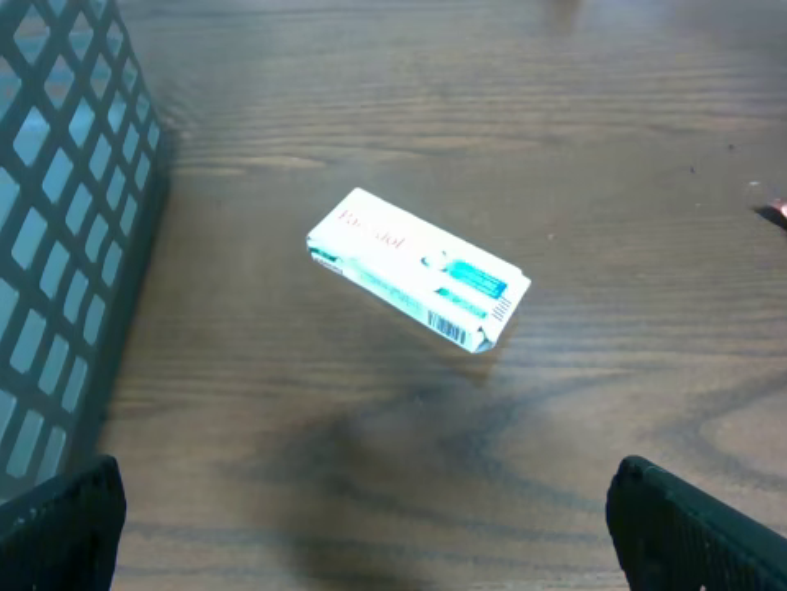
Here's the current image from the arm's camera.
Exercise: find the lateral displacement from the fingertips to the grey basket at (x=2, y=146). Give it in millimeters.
left by 139
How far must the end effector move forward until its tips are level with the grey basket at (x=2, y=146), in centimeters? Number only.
13.5
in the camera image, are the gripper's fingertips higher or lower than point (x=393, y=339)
lower
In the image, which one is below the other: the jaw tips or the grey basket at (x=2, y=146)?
the jaw tips
